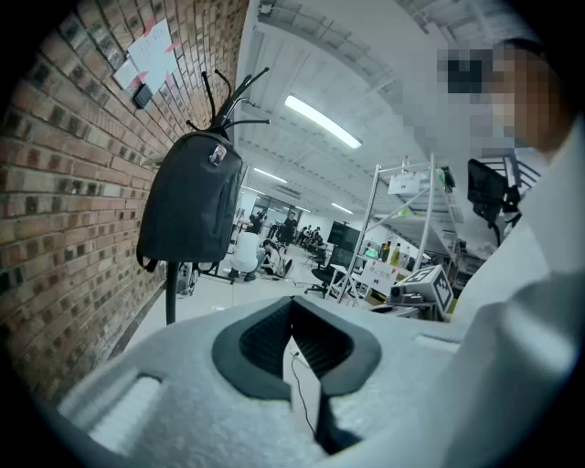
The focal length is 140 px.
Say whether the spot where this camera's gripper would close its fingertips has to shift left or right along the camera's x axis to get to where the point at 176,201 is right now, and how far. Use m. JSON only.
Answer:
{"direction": "left", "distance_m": 0.341}

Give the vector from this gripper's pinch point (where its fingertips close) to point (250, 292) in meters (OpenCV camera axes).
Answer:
(-0.638, 0.850, 1.802)

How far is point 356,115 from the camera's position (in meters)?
1.549

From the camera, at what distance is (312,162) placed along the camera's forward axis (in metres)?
3.401

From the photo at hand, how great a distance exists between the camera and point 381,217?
1218 millimetres

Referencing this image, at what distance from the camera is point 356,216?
4.614 meters

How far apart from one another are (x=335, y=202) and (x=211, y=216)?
4.416m

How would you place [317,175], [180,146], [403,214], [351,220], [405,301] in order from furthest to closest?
[351,220] → [317,175] → [403,214] → [180,146] → [405,301]

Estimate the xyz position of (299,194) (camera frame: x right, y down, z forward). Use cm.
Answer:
(19.5, -122.5, 432.1)

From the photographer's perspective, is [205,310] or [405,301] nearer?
[405,301]

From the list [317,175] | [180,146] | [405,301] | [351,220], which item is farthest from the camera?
[351,220]

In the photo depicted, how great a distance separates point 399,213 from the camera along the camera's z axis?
1063 mm

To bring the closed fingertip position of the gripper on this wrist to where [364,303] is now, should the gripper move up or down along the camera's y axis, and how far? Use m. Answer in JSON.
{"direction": "down", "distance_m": 0.671}

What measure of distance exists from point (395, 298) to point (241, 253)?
2082mm

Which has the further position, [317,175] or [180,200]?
[317,175]

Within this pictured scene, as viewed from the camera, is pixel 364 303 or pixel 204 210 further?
pixel 364 303

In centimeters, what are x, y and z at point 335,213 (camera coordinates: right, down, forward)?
(142.9, -65.2, 459.3)

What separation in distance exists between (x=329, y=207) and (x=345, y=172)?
1350 millimetres

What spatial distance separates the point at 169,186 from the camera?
0.996 ft

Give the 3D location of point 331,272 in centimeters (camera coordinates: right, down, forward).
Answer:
(74.8, 79.6, 260.1)

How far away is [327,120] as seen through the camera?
1401mm

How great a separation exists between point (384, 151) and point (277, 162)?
2685mm

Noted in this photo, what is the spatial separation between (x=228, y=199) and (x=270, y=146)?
11.406ft

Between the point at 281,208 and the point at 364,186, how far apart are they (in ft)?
8.646

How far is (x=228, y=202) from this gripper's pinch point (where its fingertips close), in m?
0.467

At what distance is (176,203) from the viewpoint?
1.059 feet

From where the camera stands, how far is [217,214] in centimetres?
43.5
